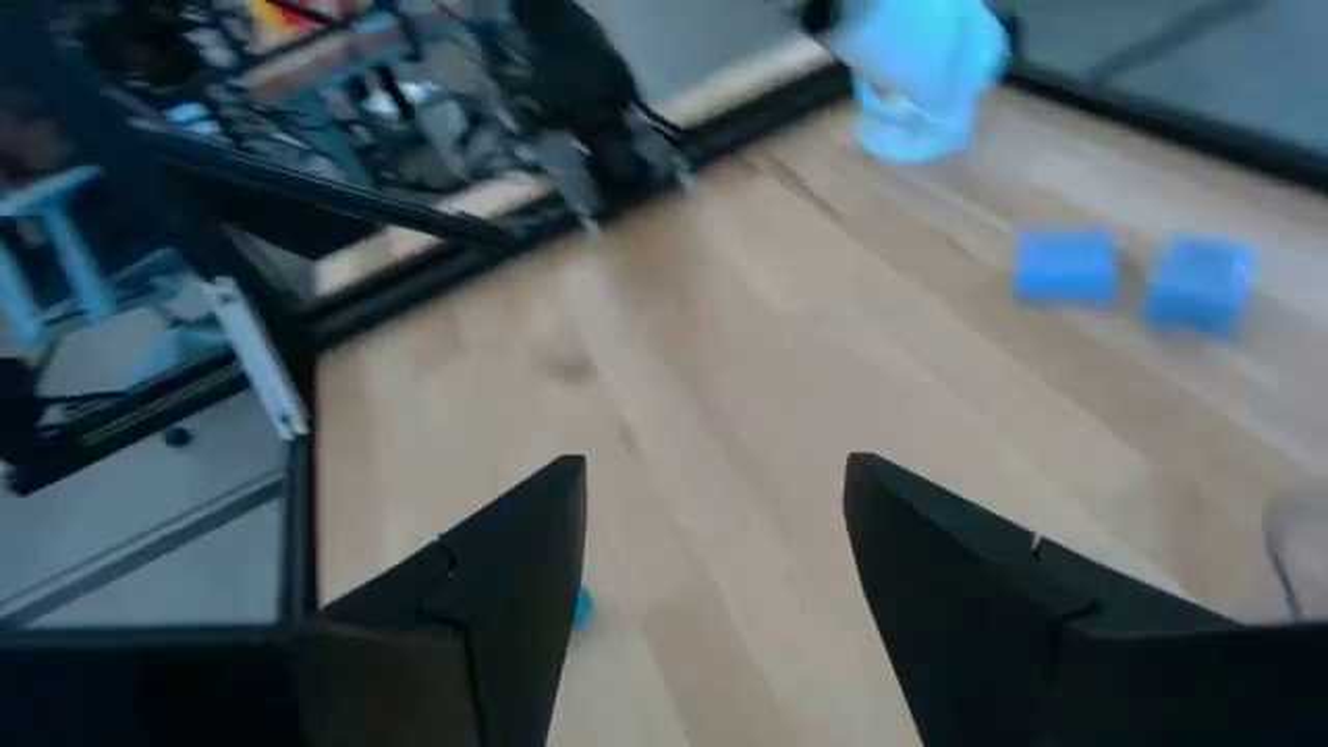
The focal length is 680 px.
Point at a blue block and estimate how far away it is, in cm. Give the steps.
Location: (1063, 258)
Edges: (1065, 231), (1065, 301)
Size in the image = 301 - 231 = 70 px
Actual size ≈ 4.8 cm
Depth = focal length · actual size / size in the image = 680 · 4.8 / 70 = 46.6 cm
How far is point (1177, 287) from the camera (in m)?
0.394
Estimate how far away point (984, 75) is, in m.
0.564
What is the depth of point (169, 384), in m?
0.666
